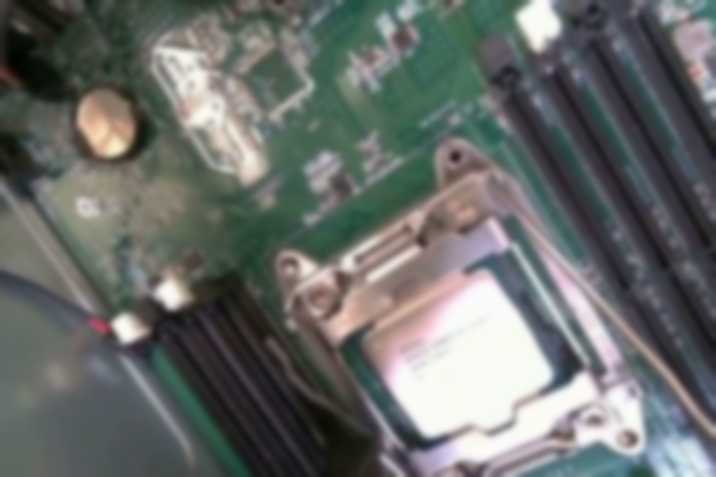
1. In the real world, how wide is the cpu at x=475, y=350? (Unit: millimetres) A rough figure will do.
43
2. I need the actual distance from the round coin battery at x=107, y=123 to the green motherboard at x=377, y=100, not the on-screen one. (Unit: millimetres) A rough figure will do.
81
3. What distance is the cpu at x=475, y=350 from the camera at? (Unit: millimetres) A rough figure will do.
149
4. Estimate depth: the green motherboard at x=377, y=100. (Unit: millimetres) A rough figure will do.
145
